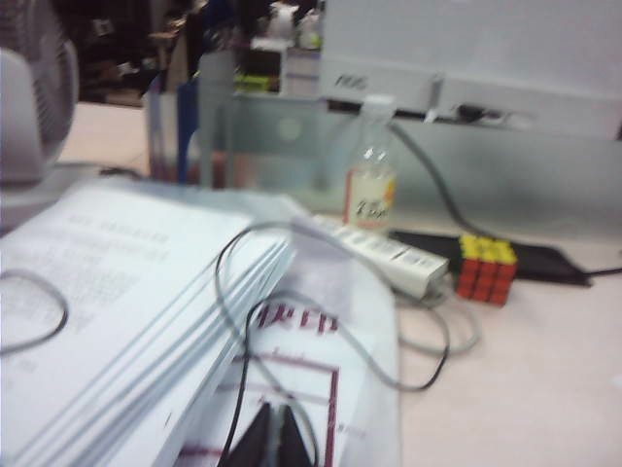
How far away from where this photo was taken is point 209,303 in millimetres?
338

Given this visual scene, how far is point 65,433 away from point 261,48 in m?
0.776

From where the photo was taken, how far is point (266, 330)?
1.258 feet

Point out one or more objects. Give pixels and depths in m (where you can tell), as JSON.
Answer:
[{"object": "white power strip", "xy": [385, 254], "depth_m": 0.511}, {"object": "looping black cable", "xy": [289, 294]}, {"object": "clear bottle", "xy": [372, 180]}]

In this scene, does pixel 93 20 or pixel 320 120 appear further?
pixel 93 20

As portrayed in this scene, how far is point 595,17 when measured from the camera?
68.3 cm

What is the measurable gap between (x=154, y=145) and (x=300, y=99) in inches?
8.41

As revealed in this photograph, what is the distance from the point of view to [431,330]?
45.8cm

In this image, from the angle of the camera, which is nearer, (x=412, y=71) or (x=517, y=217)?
(x=517, y=217)

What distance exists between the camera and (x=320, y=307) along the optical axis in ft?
1.392

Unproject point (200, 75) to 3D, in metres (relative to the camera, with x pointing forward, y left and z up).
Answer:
(0.469, 0.126, 0.168)

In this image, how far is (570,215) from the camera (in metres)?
0.690

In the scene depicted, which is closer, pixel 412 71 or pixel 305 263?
pixel 305 263

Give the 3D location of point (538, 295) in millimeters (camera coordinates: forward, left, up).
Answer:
(541, -268, -74)

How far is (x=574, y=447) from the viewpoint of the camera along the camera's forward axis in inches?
13.48

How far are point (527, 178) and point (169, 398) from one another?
59.6 cm

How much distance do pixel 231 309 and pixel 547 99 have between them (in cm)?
66.3

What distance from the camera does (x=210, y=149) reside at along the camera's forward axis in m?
0.543
